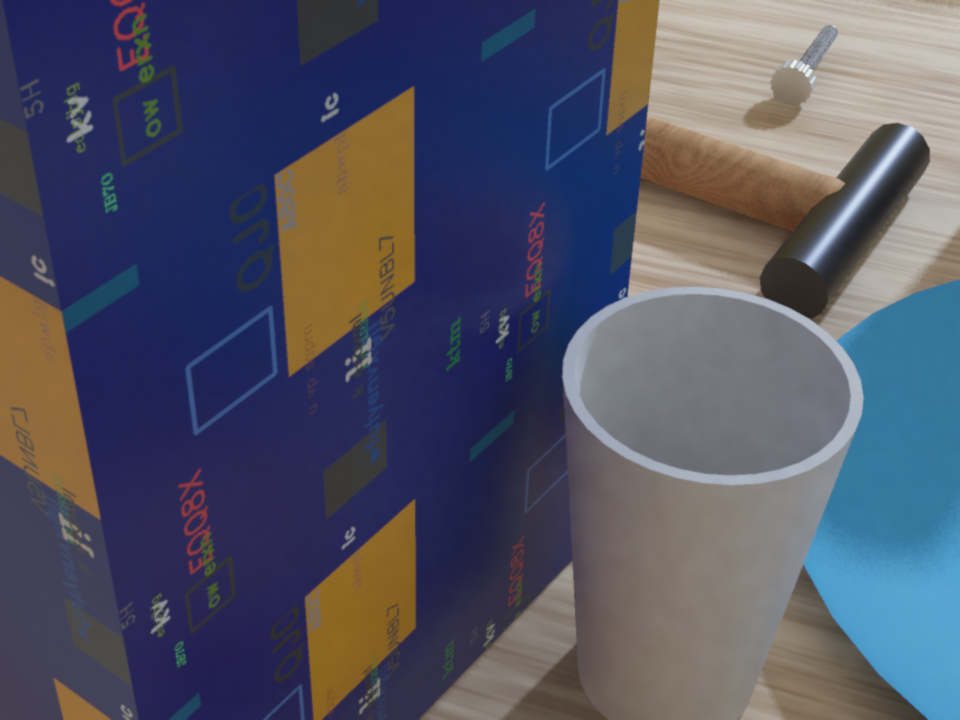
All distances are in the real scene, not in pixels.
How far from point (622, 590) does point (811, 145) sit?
1.090 ft

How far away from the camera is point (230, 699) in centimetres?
35.3

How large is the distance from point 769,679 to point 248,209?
0.810 ft

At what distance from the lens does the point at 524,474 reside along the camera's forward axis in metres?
0.434

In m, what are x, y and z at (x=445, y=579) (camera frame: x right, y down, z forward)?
(-0.009, 0.058, 0.421)

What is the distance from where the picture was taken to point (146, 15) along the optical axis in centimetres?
24.3

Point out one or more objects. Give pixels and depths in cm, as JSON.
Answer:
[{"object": "cup", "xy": [684, 537], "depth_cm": 37.6}]

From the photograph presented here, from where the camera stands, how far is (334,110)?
29.3cm

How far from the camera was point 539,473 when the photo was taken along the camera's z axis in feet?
1.452

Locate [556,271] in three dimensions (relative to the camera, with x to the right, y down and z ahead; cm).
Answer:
(1.9, -2.2, 39.8)

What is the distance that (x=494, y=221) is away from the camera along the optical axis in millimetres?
361

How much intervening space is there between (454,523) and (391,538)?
0.030 m

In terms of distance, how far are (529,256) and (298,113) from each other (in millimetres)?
109

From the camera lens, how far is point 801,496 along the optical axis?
1.221 ft

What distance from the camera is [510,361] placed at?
0.398 m

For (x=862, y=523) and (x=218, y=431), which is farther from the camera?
(x=862, y=523)

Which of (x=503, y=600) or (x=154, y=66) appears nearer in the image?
(x=154, y=66)

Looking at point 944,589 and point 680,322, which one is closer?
point 680,322
